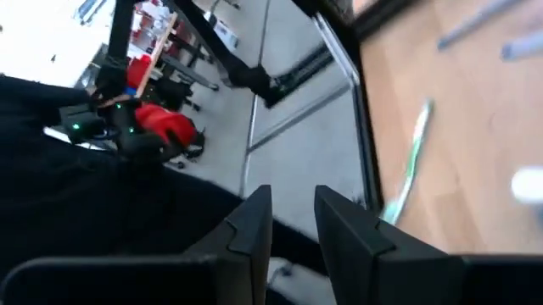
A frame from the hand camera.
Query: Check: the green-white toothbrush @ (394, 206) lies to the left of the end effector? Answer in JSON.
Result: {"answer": false}
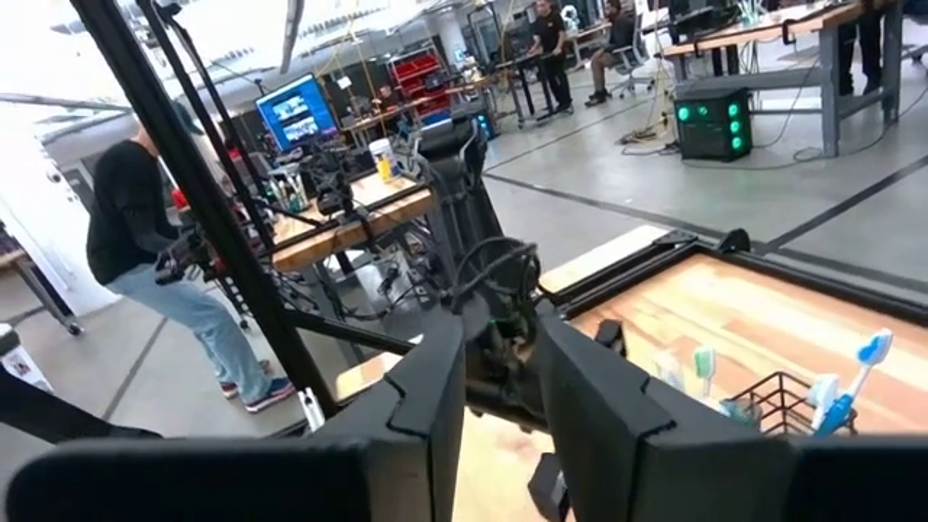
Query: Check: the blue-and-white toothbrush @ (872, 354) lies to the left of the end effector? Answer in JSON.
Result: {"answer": false}
